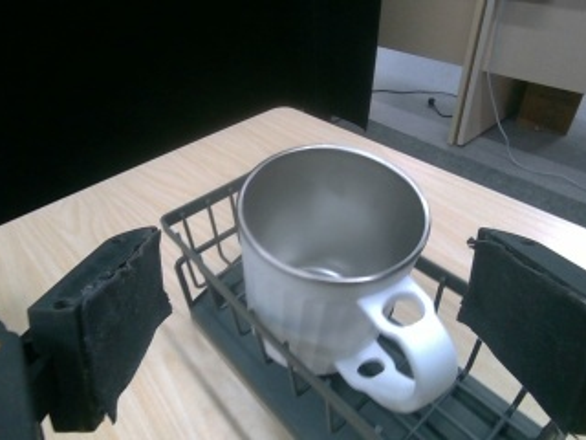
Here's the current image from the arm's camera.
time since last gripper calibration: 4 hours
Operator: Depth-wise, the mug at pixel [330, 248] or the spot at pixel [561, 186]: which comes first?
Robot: mug at pixel [330, 248]
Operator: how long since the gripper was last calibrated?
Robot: It was last calibrated 4 hours ago.
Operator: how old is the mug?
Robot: Can't tell the mug's age from a photo.
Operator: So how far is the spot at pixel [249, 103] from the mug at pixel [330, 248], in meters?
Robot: 1.183
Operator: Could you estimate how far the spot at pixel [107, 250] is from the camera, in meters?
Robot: 0.080
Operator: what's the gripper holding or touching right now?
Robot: nothing, the jaws are open
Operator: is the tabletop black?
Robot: no, it's light wood
